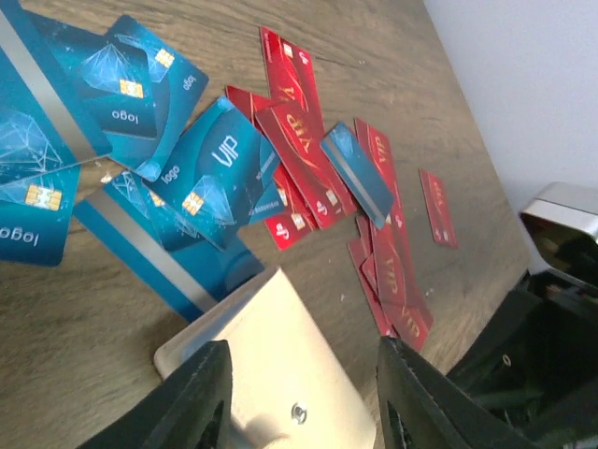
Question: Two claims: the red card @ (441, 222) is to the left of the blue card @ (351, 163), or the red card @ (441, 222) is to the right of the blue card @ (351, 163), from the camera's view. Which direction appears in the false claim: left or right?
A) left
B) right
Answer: A

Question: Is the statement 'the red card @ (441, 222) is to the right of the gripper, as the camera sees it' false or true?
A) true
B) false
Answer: A

